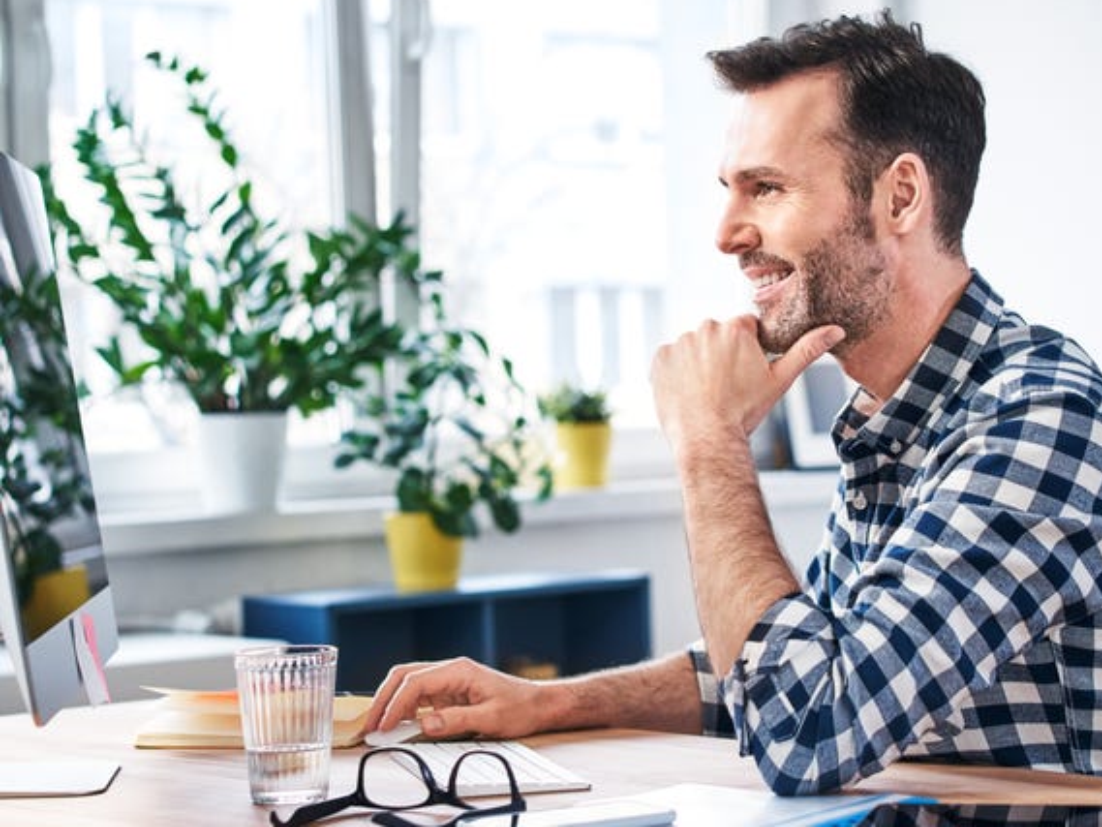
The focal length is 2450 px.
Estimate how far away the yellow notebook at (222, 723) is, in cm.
209.9
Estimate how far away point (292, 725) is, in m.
1.831
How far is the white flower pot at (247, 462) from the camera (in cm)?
358.3
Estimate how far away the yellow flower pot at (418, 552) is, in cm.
354.8
